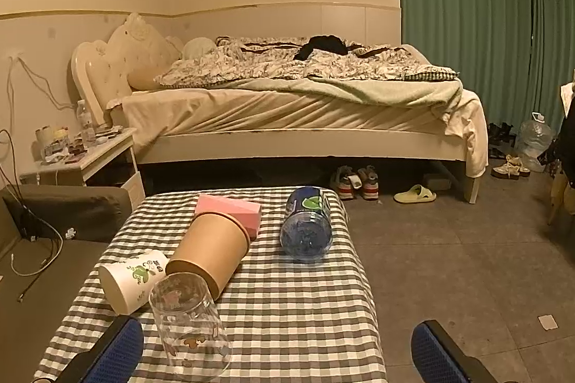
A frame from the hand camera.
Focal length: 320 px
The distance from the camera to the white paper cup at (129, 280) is 341 mm.
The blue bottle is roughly 63 mm across.
